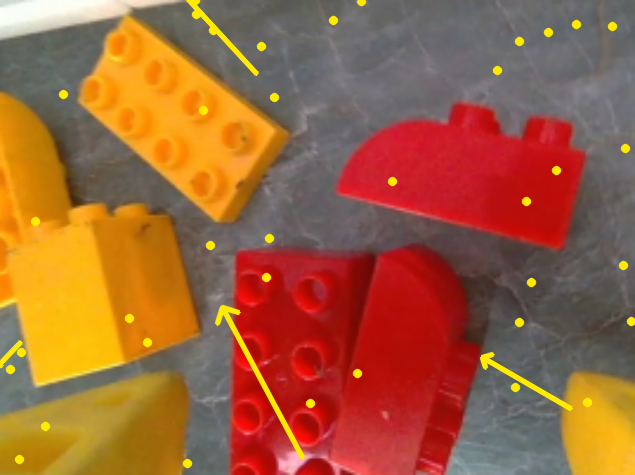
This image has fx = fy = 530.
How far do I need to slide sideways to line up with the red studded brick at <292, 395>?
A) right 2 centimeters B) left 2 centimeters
B
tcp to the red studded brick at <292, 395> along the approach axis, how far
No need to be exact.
3 centimeters
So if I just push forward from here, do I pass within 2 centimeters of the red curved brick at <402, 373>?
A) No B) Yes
B
